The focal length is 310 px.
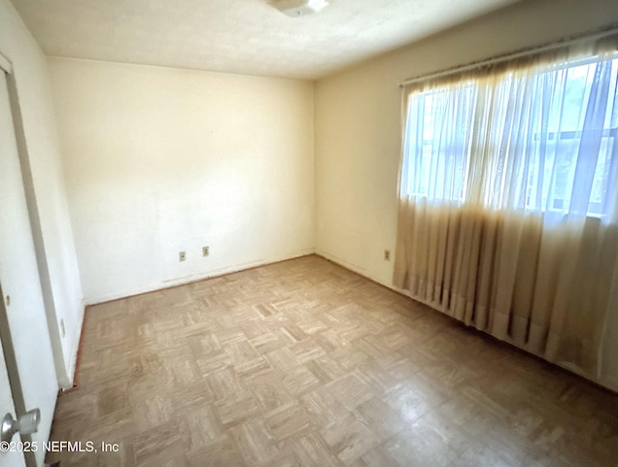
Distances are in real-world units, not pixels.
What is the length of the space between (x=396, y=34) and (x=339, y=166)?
164cm

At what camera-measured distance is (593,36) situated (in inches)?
67.6

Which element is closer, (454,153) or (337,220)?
(454,153)

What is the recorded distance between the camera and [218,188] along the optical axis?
365cm

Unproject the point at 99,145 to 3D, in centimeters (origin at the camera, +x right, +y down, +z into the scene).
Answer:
(-201, -85, 294)

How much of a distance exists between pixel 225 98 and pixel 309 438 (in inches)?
132

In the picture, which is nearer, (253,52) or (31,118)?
(31,118)

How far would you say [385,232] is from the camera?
3.34 meters

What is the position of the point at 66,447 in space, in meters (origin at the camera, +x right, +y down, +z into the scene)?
(-1.23, 1.09, 1.56)

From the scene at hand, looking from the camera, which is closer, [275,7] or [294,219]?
[275,7]

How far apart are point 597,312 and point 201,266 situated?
140 inches

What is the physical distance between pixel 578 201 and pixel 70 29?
139 inches

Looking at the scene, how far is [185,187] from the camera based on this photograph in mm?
3435

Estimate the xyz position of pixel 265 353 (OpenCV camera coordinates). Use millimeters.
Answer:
(-325, 907, 2310)

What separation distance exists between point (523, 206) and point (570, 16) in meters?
1.14

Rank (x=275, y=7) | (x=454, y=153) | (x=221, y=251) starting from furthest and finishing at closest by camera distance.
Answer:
(x=221, y=251) > (x=454, y=153) > (x=275, y=7)

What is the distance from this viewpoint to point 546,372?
2060mm

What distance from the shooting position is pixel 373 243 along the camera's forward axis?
3531mm

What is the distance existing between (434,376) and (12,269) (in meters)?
2.40

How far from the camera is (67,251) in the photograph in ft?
8.45

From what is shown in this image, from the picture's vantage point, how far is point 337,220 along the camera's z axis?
407 centimetres

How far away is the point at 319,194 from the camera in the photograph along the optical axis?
14.3 feet

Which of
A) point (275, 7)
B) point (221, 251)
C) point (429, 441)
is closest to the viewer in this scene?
point (429, 441)
